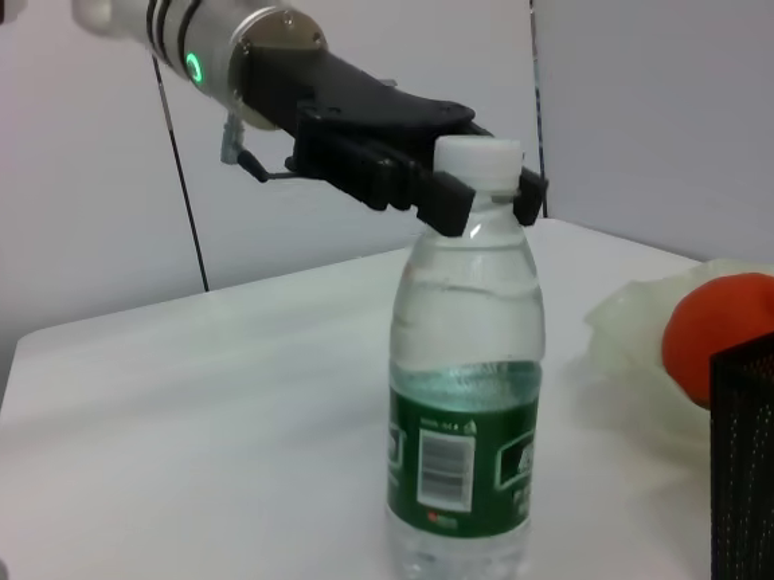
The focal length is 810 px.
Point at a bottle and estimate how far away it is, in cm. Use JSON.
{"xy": [466, 325], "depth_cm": 30.1}
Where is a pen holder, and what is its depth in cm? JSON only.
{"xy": [751, 375], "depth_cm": 27.0}
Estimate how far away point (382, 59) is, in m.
0.85
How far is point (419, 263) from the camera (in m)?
0.31
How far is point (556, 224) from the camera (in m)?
0.92
